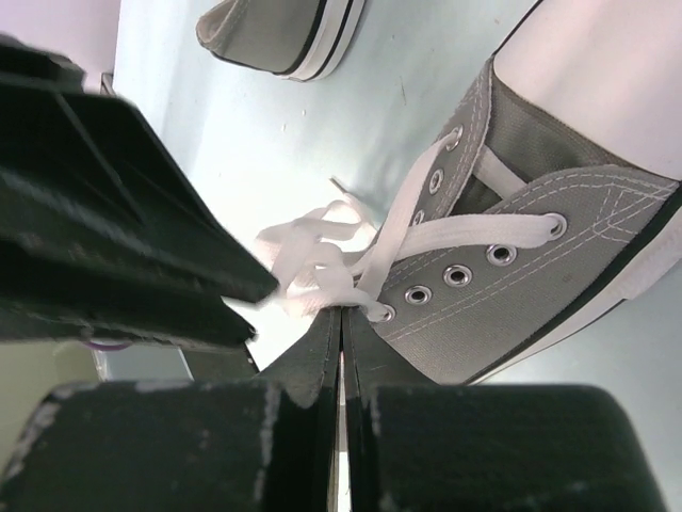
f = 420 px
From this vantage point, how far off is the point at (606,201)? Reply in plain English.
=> The point at (606,201) has a depth from the camera of 12.0 cm.
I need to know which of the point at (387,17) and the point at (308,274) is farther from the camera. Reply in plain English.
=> Of the point at (387,17) and the point at (308,274), the one farther from the camera is the point at (387,17).
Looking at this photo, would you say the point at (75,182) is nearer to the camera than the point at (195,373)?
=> yes
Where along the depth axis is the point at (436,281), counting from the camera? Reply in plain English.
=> From the viewpoint of this photo, the point at (436,281) is 14.7 cm away.
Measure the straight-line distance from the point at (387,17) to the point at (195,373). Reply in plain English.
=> From the point at (387,17) to the point at (195,373) it is 39.8 cm.
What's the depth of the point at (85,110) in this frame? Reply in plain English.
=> From the lens, the point at (85,110) is about 12.0 cm away.
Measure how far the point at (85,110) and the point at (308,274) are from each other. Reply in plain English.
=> The point at (85,110) and the point at (308,274) are 8.4 cm apart.
